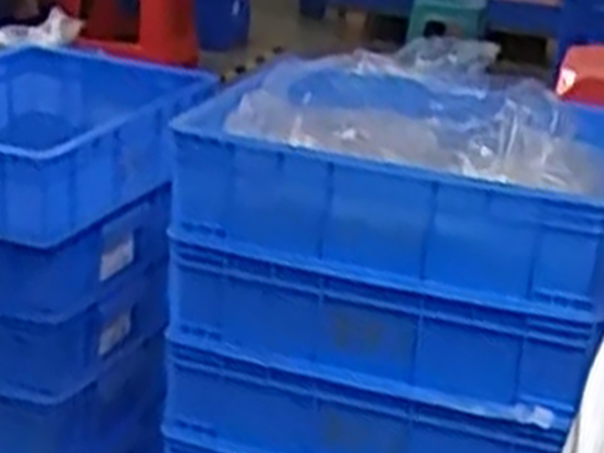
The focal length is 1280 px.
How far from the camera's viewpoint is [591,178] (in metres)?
1.050

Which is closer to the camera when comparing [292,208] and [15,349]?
[292,208]

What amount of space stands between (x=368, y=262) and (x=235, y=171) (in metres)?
0.131

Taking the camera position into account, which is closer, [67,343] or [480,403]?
[480,403]

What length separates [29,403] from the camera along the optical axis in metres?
1.373

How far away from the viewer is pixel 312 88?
1202mm

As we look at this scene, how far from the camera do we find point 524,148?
106.6 cm

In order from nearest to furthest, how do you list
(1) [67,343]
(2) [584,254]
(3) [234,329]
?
1. (2) [584,254]
2. (3) [234,329]
3. (1) [67,343]

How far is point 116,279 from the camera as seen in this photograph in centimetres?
142.6

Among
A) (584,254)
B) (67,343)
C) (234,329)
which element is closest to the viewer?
(584,254)

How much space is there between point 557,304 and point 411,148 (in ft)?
0.686

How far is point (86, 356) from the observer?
1.377 metres

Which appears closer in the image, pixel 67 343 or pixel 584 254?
pixel 584 254

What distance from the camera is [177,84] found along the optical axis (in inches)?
58.16

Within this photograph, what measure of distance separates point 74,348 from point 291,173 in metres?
0.431

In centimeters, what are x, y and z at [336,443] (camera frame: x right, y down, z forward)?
(3.0, 18.8, 111.6)

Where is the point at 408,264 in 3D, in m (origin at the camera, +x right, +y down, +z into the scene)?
(0.085, 0.030, 1.027)

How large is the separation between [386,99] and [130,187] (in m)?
0.313

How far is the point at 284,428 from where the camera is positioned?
3.711ft

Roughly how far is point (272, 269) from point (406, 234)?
122 millimetres

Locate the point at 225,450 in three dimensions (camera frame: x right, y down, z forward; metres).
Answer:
(-0.068, 0.201, 1.162)

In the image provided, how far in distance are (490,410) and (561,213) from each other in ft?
0.614

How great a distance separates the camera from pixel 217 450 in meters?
1.163
